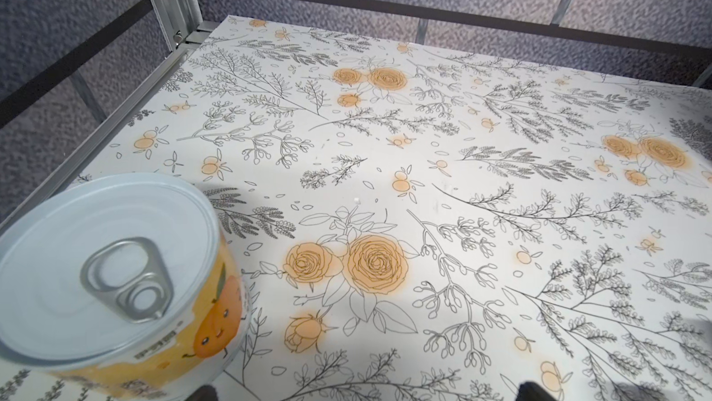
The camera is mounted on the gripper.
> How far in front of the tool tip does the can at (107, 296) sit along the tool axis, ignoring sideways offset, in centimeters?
Close to 1.8 cm.
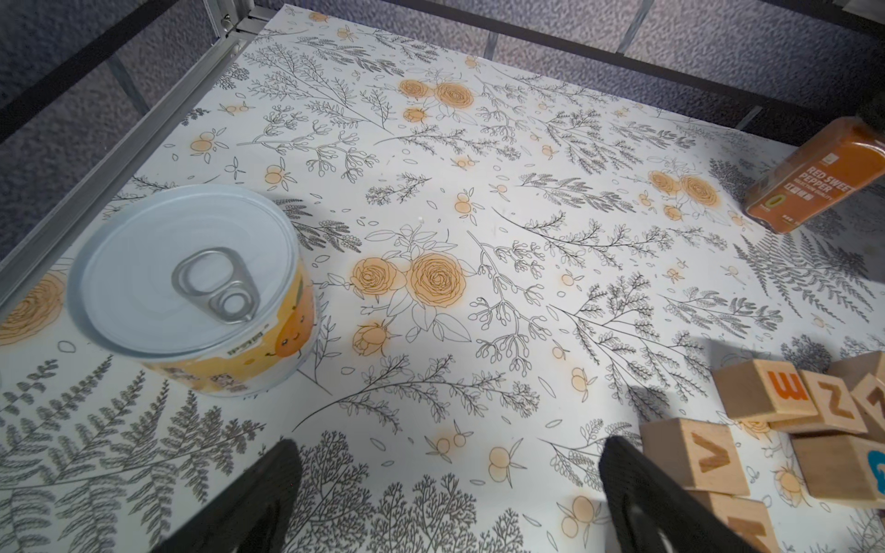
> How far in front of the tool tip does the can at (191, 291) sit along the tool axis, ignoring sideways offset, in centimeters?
Close to 3.9 cm.
